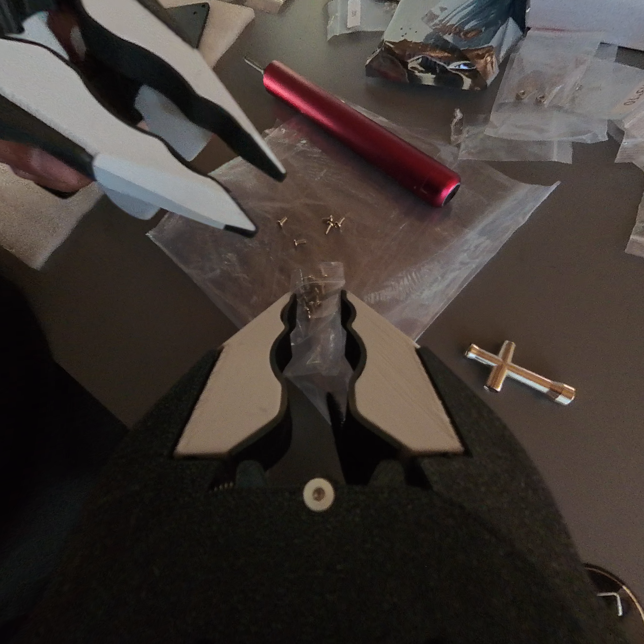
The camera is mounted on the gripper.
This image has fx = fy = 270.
which of the metal cross wrench at pixel [519, 373] and point [47, 418] does the camera see from farther away
Tell me briefly.
Looks like point [47, 418].
camera-to-point [296, 69] minus camera-to-point [540, 366]? Tell me briefly.
81 millimetres.
I'd like the distance from the camera to the red screwdriver at pixel [359, 139]. Tell me briefly.
That's 169 millimetres.
